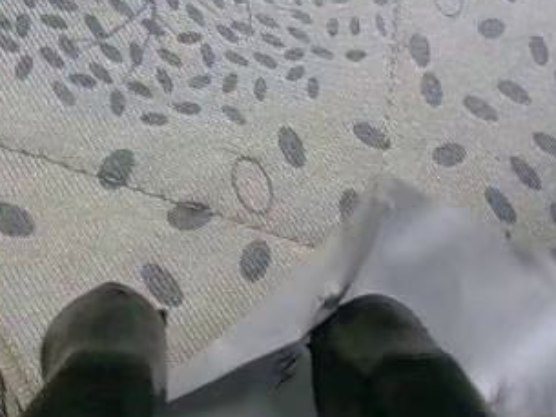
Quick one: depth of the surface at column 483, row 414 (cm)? About 7.2 cm
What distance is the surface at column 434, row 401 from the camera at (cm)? About 7.2 cm
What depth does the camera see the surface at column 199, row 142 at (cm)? About 12.5 cm
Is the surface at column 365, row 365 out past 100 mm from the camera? No
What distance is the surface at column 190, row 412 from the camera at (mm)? About 104 mm
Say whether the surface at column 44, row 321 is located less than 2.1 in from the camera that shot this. No
